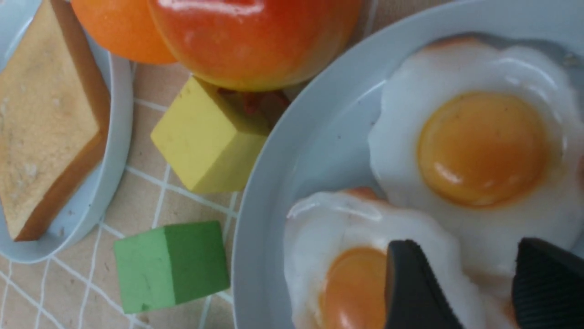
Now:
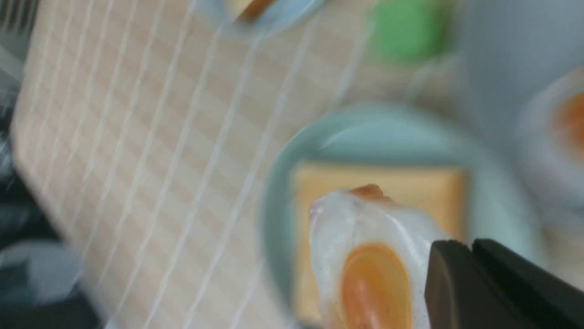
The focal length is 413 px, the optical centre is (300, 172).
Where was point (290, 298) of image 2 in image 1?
out of view
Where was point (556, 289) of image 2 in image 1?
on the gripper
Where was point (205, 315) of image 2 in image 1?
out of view
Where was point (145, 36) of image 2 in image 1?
out of view
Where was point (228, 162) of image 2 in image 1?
out of view
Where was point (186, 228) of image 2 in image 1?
out of view
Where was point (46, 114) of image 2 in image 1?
out of view
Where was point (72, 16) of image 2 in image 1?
out of view
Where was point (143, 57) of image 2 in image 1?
out of view
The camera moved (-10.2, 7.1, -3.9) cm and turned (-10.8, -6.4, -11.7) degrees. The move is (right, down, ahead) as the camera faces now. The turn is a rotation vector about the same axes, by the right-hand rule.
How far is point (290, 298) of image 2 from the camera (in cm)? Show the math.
In image 1: out of view, so can't triangulate
Depth ≈ 33.6 cm
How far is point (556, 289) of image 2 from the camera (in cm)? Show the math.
In image 1: it moves with the camera, so can't triangulate
Depth ≈ 8.2 cm
